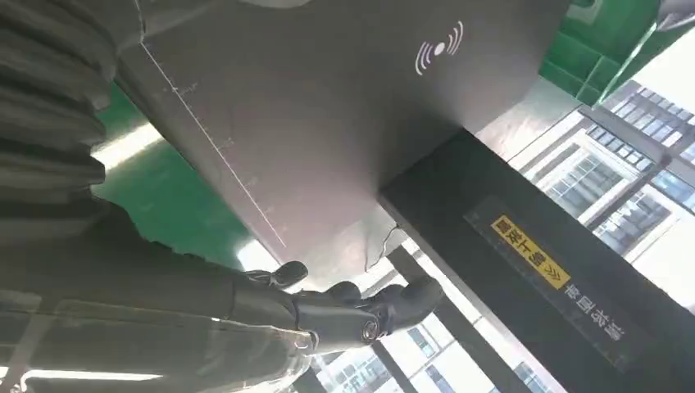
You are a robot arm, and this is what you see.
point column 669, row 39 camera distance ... 0.47 m
